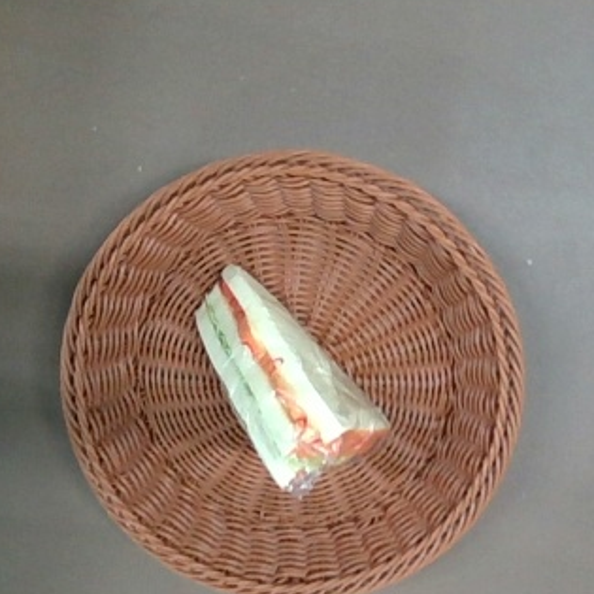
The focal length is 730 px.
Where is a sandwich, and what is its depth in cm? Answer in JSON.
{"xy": [283, 381], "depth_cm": 41.5}
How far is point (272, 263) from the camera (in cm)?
48.6
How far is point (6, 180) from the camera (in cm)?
49.2
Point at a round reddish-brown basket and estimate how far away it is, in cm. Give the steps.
Pixel: (434, 312)
Edges: (61, 378), (523, 378)
Apparent size = 523 - 61 = 462 px
Physical size ≈ 29.3 cm
Depth = focal length * physical size / apparent size = 730 * 29.3 / 462 = 46.3 cm
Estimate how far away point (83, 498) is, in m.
0.548
